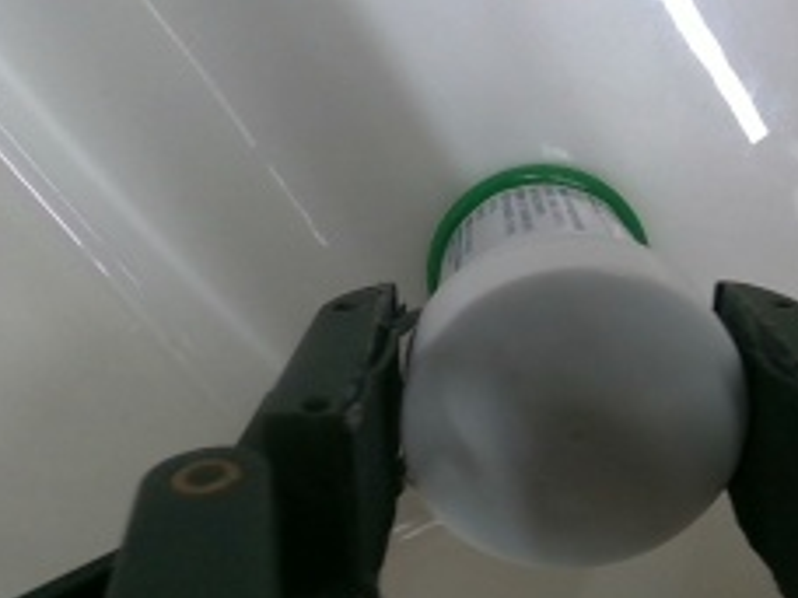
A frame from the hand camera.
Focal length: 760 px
What depth would a depth sensor at the camera report for the white bottle? (in inches) Roughly is fine.
Answer:
3 inches
For a 1 inch opening, is the white bottle narrow enough?
Answer:
No
